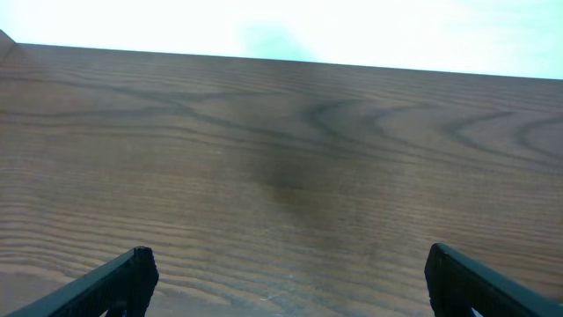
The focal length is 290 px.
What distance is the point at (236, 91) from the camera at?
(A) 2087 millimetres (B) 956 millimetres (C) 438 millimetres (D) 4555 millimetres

C

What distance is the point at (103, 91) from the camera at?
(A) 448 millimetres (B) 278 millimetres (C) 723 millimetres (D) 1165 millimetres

A

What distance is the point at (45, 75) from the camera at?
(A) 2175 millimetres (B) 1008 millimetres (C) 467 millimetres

C

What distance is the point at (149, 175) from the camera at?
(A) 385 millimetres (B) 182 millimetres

A

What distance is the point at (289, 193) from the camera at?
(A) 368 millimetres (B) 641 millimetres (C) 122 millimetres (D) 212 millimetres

A

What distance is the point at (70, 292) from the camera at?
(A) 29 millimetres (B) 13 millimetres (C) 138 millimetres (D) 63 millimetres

D

